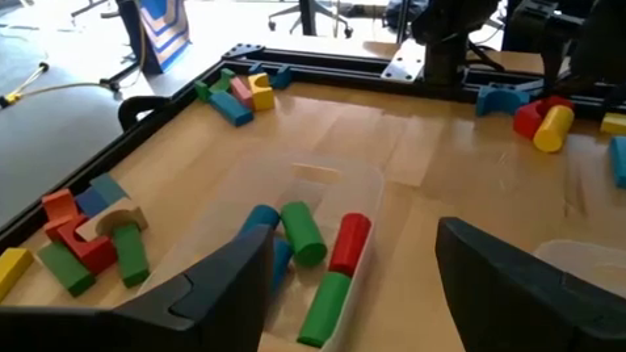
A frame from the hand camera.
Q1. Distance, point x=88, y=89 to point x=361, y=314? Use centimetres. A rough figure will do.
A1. 302 cm

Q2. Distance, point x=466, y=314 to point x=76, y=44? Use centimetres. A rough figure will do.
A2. 417 cm

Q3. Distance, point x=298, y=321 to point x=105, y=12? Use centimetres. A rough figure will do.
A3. 419 cm

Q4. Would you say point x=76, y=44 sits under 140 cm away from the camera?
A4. no

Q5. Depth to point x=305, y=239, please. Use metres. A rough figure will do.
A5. 0.38 m

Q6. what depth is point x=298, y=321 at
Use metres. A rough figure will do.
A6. 0.36 m

